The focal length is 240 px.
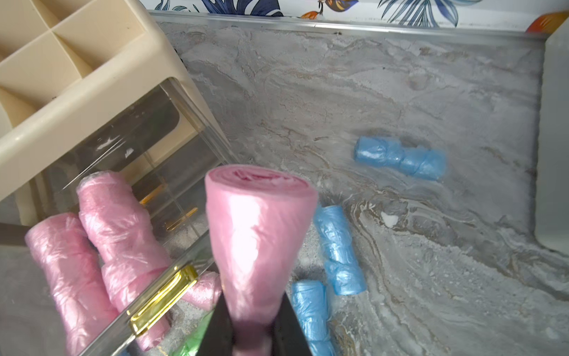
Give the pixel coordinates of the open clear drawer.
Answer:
(38, 284)

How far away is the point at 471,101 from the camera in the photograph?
39.0 cm

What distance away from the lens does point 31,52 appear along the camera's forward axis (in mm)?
137

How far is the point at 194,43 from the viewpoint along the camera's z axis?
479mm

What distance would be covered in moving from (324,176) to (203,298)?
0.753ft

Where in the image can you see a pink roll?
[257,233]

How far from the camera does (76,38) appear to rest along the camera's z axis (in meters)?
0.15

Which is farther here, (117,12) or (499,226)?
(499,226)

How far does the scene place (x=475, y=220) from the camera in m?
0.34

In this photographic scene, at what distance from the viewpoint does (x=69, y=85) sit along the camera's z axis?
16.5cm

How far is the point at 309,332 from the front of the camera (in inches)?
11.09

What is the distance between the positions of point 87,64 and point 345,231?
311 mm

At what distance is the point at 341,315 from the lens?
31.5 cm

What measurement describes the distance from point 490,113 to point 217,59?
0.47 metres

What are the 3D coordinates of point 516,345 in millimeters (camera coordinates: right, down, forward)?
(245, 166, 301)

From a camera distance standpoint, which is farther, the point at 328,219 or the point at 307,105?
the point at 307,105

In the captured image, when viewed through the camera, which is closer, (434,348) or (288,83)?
(434,348)

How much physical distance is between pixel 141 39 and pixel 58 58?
0.07 meters

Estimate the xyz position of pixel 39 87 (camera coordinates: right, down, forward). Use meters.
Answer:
(-0.187, -0.064, 0.153)
